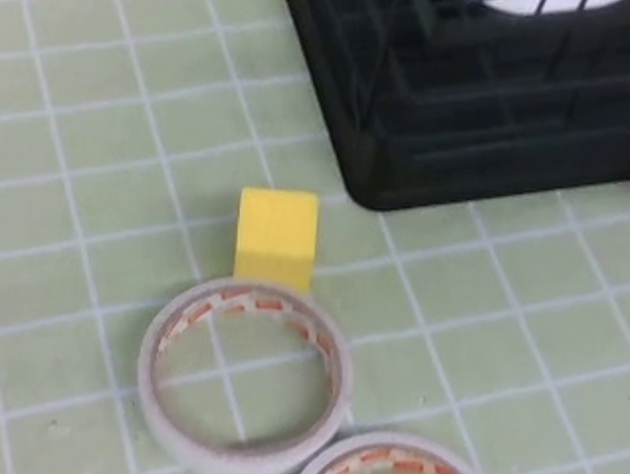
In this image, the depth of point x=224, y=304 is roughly 55.0 centimetres.
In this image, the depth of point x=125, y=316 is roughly 54.9 centimetres.
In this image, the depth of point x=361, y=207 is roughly 60.2 centimetres.
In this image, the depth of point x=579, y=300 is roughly 58.2 centimetres.
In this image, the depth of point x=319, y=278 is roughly 57.4 centimetres.
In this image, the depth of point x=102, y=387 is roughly 52.7 centimetres.
